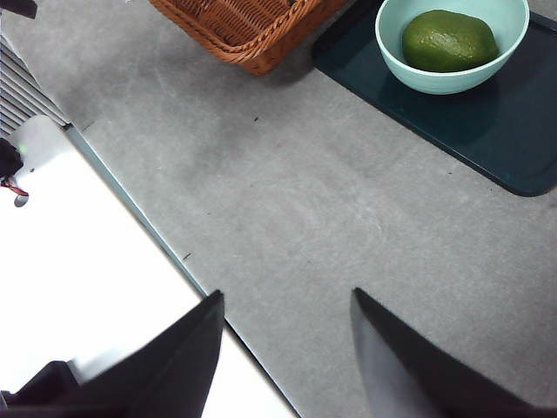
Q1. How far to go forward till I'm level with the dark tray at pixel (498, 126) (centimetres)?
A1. 23.6

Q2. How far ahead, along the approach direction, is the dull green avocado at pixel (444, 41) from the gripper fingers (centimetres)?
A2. 24.9

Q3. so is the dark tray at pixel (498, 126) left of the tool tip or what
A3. no

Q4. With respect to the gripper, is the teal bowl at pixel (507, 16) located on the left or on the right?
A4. right

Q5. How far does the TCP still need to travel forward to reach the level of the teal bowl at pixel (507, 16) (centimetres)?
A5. 25.8

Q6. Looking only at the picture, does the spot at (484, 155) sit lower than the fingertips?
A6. no

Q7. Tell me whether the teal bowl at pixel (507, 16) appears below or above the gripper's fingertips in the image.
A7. above

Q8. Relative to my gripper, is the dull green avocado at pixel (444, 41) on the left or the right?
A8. right

